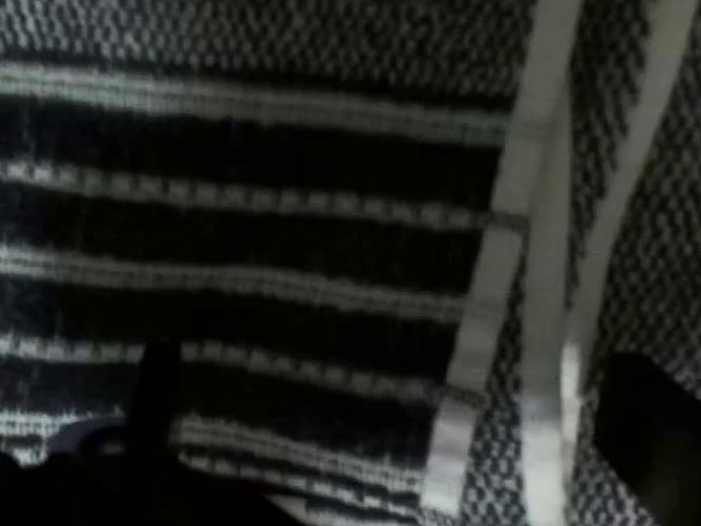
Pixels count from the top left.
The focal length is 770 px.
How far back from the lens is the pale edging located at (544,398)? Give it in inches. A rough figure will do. The depth is 6 inches.
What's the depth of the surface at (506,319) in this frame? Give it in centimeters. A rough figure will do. Somewhere near 16 centimeters.
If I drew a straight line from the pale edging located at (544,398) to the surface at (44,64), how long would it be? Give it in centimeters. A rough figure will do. I get 12 centimeters.
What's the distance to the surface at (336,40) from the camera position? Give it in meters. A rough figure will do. That's 0.15 meters.
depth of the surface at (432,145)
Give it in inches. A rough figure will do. It's about 6 inches away.
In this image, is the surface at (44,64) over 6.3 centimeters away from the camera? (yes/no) yes
